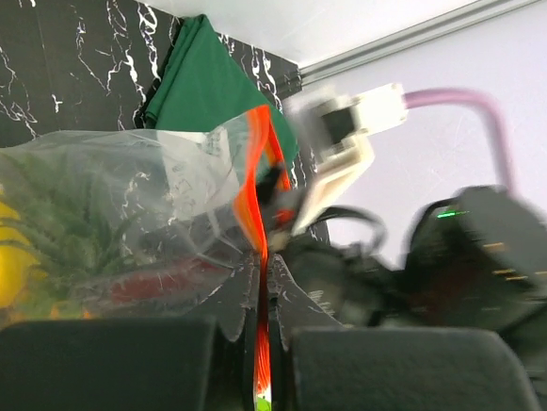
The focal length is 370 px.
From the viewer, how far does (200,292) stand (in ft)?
0.593

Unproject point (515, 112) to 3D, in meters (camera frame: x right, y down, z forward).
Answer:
(0.405, -0.155, 0.613)

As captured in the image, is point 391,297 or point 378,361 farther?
point 391,297

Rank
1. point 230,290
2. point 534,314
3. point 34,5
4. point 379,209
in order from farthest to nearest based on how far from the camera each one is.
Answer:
point 379,209 → point 34,5 → point 534,314 → point 230,290

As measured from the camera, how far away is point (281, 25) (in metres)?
0.563

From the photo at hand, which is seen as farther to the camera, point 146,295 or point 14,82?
point 14,82

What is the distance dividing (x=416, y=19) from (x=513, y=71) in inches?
7.16

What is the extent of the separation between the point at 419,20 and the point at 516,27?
151 mm

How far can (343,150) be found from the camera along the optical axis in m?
0.178

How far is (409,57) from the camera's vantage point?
686 millimetres

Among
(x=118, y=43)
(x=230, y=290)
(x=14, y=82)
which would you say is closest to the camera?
(x=230, y=290)

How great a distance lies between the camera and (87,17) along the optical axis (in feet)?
1.205

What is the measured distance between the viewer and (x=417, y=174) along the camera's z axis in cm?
70.5

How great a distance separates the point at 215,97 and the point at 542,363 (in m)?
0.434

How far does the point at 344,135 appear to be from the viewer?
0.176m

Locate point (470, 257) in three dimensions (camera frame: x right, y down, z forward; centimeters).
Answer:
(8.2, 2.2, 15.2)

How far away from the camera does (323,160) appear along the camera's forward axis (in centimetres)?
18.1

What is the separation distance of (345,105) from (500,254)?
9.1cm

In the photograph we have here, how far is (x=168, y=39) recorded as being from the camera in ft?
1.501

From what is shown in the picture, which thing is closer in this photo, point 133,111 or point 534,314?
point 534,314

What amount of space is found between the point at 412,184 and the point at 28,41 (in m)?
0.631

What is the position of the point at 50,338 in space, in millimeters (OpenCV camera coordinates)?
(-22, 13, 36)

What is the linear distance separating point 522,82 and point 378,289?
0.586m
